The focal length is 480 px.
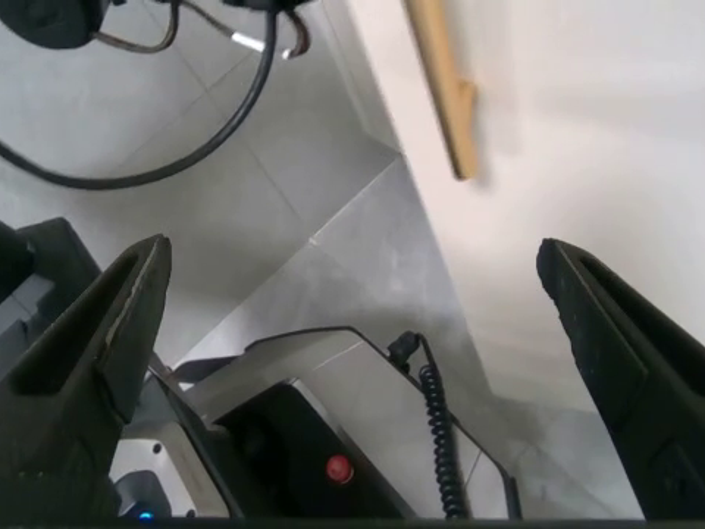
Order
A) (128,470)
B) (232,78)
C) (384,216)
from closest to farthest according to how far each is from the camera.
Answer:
(128,470) → (232,78) → (384,216)

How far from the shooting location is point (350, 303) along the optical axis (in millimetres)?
902

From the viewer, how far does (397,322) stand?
2.782 ft

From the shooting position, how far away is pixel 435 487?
2.243 feet

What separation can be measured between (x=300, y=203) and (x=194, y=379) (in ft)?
1.289

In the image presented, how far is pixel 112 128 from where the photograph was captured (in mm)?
664

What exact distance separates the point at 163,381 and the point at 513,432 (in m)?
0.486

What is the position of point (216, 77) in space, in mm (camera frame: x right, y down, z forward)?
(-205, -282, 711)

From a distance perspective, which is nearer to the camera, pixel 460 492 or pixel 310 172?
pixel 460 492

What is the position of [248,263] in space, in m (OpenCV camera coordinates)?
(-0.210, -0.002, 0.962)

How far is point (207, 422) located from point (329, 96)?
576mm

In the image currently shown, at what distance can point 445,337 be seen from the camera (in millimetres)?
803

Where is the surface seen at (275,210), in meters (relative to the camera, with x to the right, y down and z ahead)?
(-0.150, -0.104, 0.924)

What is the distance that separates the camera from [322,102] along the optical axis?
0.851 m

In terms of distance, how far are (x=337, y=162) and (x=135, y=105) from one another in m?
0.396

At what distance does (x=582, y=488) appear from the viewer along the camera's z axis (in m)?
0.634

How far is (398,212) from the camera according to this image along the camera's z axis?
961 millimetres

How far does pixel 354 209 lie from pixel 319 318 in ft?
0.803

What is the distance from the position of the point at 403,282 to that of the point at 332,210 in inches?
9.36

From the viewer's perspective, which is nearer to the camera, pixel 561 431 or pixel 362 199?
pixel 561 431

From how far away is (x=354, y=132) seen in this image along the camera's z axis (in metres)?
0.933

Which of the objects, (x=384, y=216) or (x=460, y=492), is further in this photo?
(x=384, y=216)

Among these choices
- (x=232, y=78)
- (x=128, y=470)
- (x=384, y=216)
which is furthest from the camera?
(x=384, y=216)
